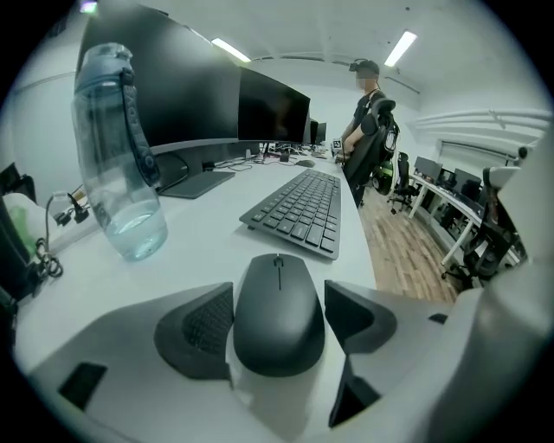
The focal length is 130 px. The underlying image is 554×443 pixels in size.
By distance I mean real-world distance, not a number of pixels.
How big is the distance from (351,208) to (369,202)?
2.68 meters

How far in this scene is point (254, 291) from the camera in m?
0.09

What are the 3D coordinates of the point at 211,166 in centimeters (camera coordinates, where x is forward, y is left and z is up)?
(47.6, 27.9, 21.9)

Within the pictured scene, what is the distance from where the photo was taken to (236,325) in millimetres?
65

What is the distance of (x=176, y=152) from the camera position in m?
0.28

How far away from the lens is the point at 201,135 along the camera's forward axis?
301mm

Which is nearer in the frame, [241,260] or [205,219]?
[241,260]

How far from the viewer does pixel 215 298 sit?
0.06 m

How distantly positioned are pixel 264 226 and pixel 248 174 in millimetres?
353

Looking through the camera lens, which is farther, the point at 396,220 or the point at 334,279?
the point at 396,220

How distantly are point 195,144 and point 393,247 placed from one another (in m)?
1.94

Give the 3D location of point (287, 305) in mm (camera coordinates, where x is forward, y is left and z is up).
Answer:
(75, -5, -55)

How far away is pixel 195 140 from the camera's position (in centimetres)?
28.6

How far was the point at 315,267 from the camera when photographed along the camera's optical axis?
142mm

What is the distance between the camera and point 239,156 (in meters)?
0.70

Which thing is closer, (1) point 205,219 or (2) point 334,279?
(2) point 334,279

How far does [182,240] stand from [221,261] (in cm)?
7.4
